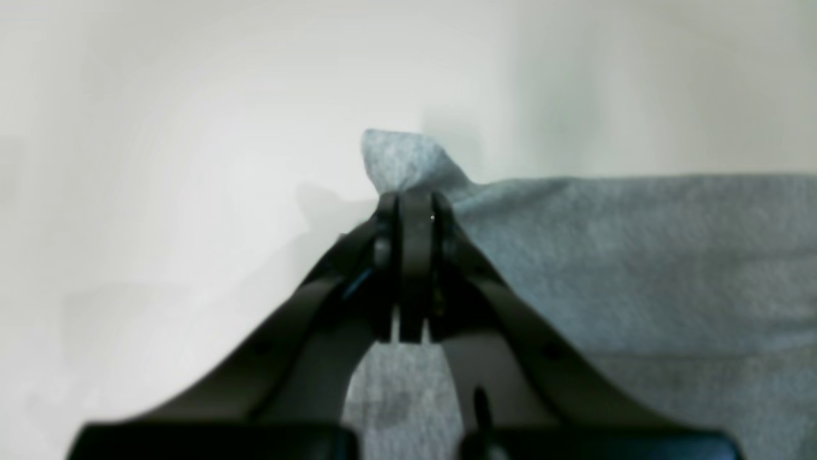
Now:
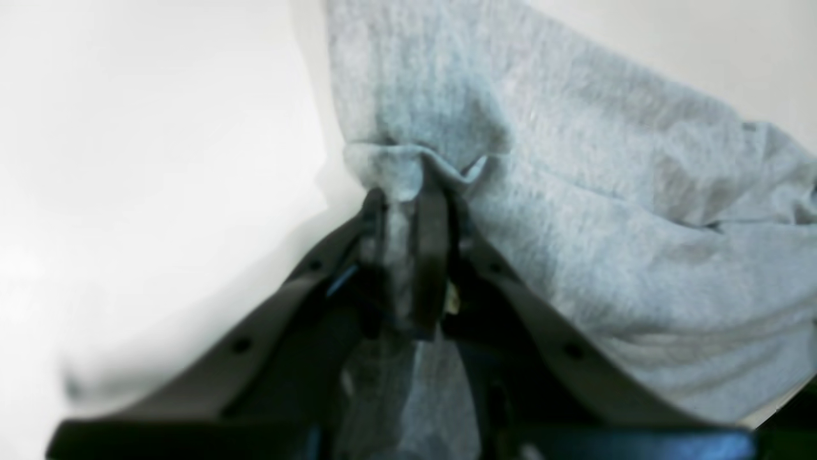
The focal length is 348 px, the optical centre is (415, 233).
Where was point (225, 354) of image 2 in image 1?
on the gripper
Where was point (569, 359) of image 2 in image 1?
on the gripper
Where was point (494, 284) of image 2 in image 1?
on the gripper
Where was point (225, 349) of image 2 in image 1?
on the gripper
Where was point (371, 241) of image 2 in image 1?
on the gripper
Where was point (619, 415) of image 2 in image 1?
on the gripper
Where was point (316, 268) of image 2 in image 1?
on the gripper
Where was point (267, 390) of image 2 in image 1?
on the gripper
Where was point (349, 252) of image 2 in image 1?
on the gripper
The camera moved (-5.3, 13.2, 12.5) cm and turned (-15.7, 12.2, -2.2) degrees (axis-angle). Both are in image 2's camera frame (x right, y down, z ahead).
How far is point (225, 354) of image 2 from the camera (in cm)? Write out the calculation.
Same point in image 1: it moves with the camera, so can't triangulate
Depth by eye ≈ 5.9 cm
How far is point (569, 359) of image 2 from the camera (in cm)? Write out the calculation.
Same point in image 1: it moves with the camera, so can't triangulate
Depth by eye ≈ 6.0 cm
